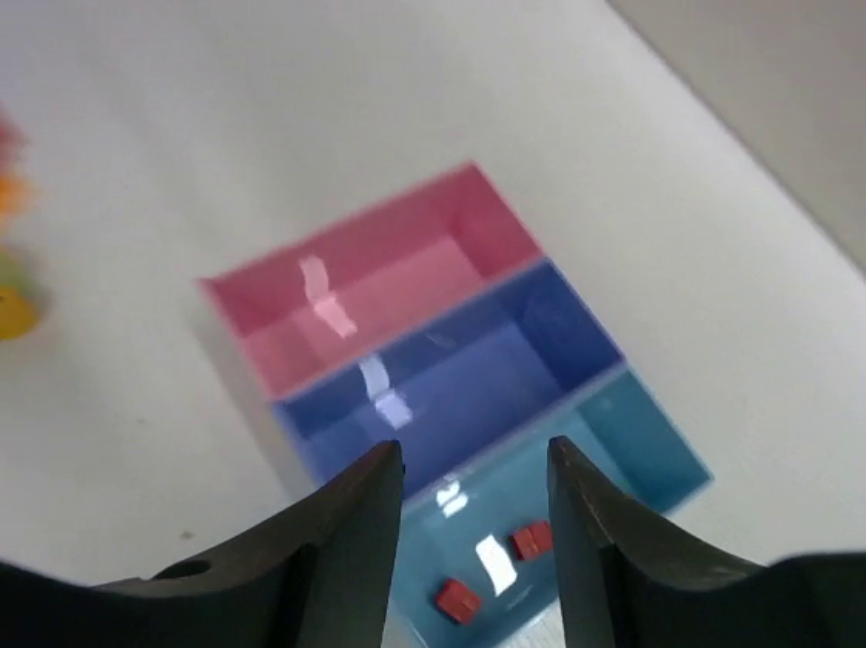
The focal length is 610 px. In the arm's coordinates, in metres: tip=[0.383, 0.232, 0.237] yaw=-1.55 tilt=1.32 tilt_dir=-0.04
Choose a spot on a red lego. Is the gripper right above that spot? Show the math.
Red lego: pixel (456, 601)
Spot straight below the gripper: (409, 567)
Gap right in the image ≈ 0.023 m
Gap up in the image ≈ -0.018 m
Image right, in the arm's axes = (cos(yaw), sin(yaw)) = (cos(-1.55), sin(-1.55)) = (0.021, -1.000)
Image up, in the arm's axes = (-sin(yaw), cos(yaw)) = (1.000, 0.021)
Move = gap right × image right + gap up × image up = 0.023 × (0.021, -1.000) + (-0.018) × (1.000, 0.021) = (-0.018, -0.023) m
Target = tip + move = (0.383, 0.232) + (-0.018, -0.023) = (0.365, 0.209) m
Distance to move = √((-0.018)² + (-0.023)²) = 0.029 m
Lined up (within 0.02 m)? 0.029 ≥ 0.02, so no
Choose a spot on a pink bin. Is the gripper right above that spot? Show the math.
Pink bin: pixel (324, 300)
Spot straight below the gripper: (409, 567)
Gap right in the image ≈ -0.062 m
Gap up in the image ≈ 0.157 m
Image right, in the arm's axes = (cos(yaw), sin(yaw)) = (cos(-1.55), sin(-1.55)) = (0.021, -1.000)
Image up, in the arm's axes = (-sin(yaw), cos(yaw)) = (1.000, 0.021)
Move = gap right × image right + gap up × image up = -0.062 × (0.021, -1.000) + 0.157 × (1.000, 0.021) = (0.156, 0.065) m
Target = tip + move = (0.383, 0.232) + (0.156, 0.065) = (0.539, 0.297) m
Distance to move = √(0.156² + 0.065²) = 0.169 m
Lined up (within 0.02 m)? 0.169 ≥ 0.02, so no
